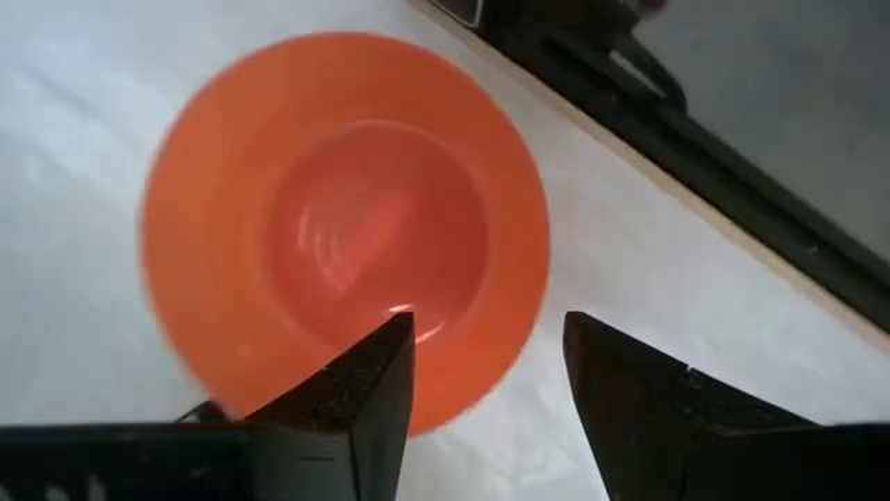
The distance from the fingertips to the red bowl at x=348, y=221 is 4 inches.
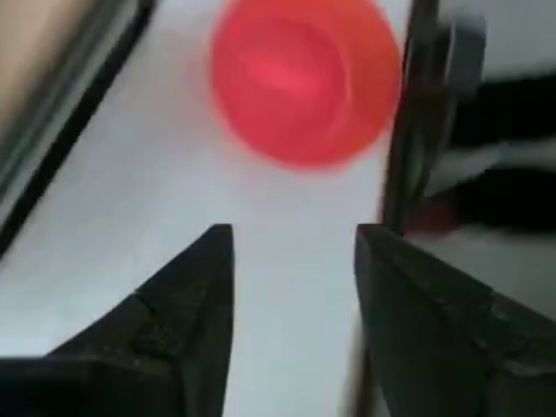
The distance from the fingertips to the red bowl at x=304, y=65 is 11 inches.
